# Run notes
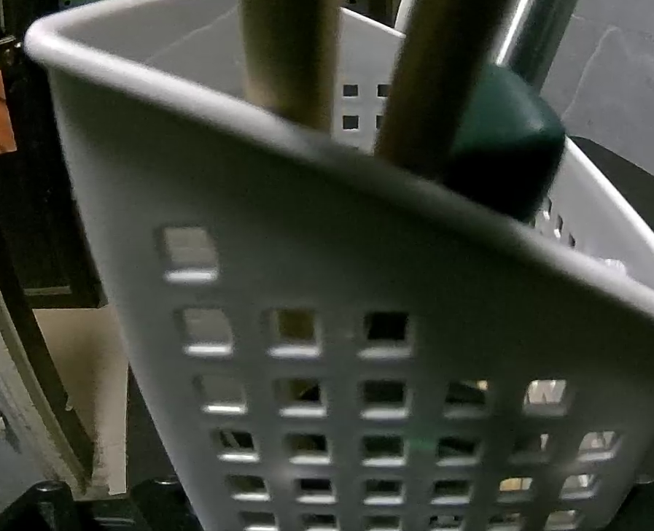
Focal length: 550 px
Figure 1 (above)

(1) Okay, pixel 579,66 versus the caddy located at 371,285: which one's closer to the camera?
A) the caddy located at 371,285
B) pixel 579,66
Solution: A
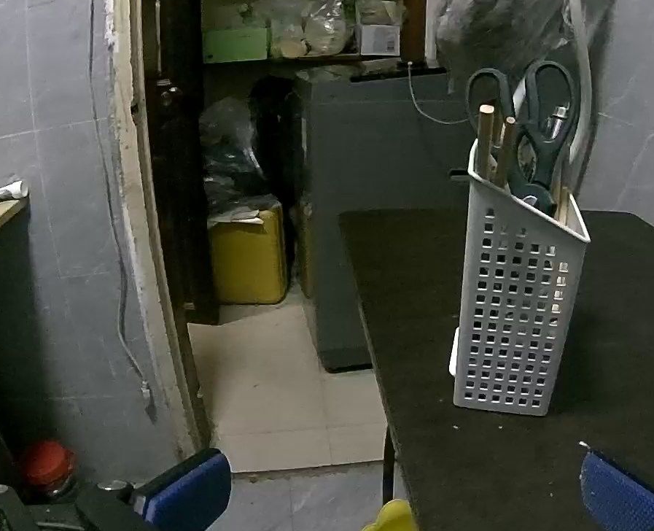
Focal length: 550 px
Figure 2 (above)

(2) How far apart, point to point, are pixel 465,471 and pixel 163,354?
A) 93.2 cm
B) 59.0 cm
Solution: A
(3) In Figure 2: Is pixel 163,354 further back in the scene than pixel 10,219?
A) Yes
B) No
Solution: A
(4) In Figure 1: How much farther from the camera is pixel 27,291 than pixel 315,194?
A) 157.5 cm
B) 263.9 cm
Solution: A
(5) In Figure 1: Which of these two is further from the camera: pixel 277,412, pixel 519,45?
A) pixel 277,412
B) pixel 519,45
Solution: B
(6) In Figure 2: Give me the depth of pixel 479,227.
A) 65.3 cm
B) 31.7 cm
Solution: B
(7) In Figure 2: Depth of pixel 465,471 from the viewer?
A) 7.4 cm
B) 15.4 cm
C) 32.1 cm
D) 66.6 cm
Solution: C
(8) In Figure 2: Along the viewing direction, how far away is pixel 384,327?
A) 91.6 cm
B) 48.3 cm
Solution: B
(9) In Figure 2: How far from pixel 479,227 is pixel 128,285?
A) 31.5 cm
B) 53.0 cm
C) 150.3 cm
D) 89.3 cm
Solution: D
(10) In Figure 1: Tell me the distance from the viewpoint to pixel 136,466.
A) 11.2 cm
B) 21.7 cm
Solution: B
